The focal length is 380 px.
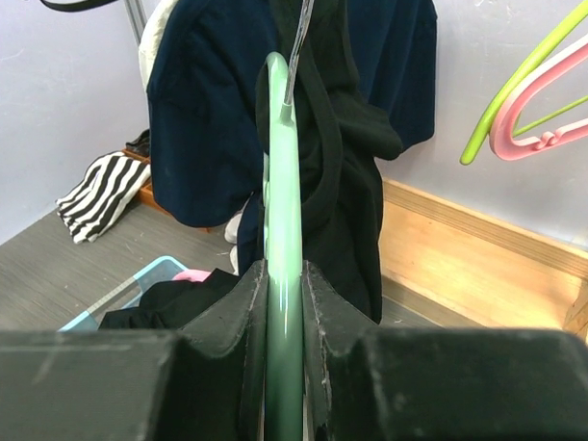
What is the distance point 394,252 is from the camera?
70.5cm

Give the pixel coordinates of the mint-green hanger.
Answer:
(282, 228)

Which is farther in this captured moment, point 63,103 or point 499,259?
point 63,103

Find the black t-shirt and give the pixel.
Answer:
(358, 209)

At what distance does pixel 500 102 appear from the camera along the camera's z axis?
0.275 m

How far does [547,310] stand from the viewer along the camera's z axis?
60.3cm

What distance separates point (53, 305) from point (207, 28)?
53.9cm

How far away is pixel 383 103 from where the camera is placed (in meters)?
0.619

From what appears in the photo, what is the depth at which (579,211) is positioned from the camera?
69.1 centimetres

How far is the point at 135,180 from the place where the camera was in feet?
2.658

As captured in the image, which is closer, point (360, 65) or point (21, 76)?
point (360, 65)

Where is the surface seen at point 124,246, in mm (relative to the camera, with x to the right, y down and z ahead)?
(-339, 53, 751)

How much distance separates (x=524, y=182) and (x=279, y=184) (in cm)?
72.1

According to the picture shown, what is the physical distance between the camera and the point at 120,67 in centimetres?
93.8

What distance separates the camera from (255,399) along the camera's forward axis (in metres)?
0.086

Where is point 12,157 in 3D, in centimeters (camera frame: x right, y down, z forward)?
(-59.2, -13.3, 78.2)

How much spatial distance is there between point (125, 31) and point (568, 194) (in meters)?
1.027

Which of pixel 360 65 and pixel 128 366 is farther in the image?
pixel 360 65

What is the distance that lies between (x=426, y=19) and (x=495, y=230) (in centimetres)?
38.5
